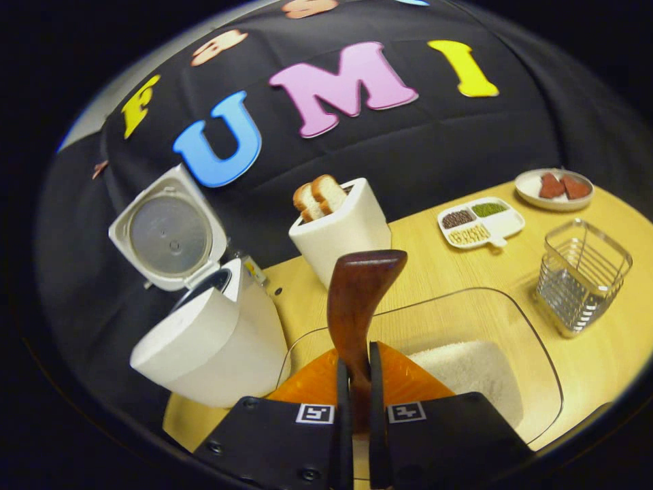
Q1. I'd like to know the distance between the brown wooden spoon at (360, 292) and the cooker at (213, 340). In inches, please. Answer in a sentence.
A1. The 3D distance between the brown wooden spoon at (360, 292) and the cooker at (213, 340) comes to 7.3 inches.

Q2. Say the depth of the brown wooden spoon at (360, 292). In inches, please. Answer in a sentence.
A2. From the viewpoint of this photo, the brown wooden spoon at (360, 292) is 3.5 inches away.

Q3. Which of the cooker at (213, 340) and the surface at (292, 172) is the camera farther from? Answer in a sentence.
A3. Of the cooker at (213, 340) and the surface at (292, 172), the one sitting further away is the surface at (292, 172).

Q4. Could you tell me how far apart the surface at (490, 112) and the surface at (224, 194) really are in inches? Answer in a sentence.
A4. Measured in 3D, the distance from the surface at (490, 112) to the surface at (224, 194) is 35.9 inches.

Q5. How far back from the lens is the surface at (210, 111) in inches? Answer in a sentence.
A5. The z-distance from the camera to the surface at (210, 111) is 20.3 inches.

